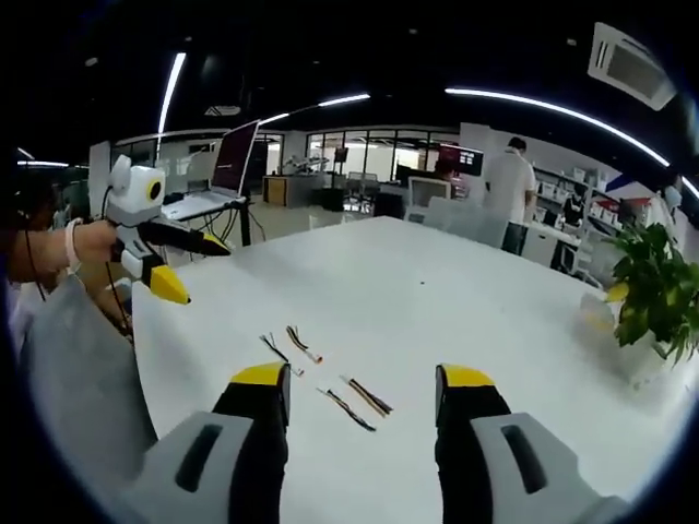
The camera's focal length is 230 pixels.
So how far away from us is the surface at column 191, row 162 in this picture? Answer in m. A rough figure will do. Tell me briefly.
Somewhere near 4.5m.

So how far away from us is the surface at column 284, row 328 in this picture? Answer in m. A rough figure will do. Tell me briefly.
Somewhere near 0.4m.

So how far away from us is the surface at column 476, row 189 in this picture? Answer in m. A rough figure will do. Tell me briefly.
Somewhere near 3.8m.

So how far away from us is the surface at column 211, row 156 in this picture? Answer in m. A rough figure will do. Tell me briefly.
Somewhere near 4.9m.

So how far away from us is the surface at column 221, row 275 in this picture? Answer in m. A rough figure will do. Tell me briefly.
Somewhere near 0.5m.

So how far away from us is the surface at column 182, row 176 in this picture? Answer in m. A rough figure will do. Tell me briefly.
Somewhere near 4.5m.

